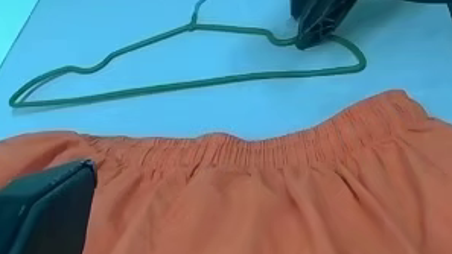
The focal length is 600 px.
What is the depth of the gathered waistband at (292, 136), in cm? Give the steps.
Physical span ≈ 18.2 cm
Endpoints: (119, 163), (427, 116)
Apparent span = √((427 − 119)² + (163 − 116)²) = 312 px
Distance = focal length × physical span ÷ apparent span = 600 × 18.2 ÷ 312 = 35.0 cm
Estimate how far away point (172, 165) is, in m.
0.355
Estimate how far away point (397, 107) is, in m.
0.328
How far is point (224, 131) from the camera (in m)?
0.394
